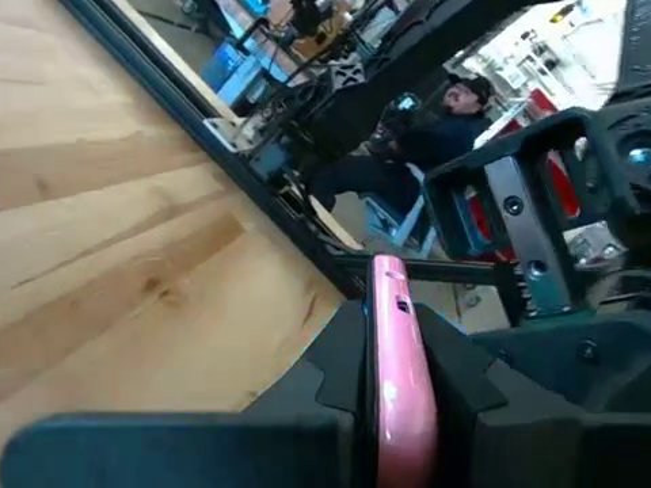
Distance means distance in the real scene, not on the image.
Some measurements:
Judging from the image, how far is the spot at pixel (x=324, y=237) from the spot at pixel (x=647, y=370)?
42.7 cm.
Please tell me the depth of the spot at pixel (x=262, y=35) as seen from the camera.
192.7 cm.
What's the length of the vector from the spot at pixel (x=417, y=323) to the spot at pixel (x=434, y=346)?
1.0 cm.
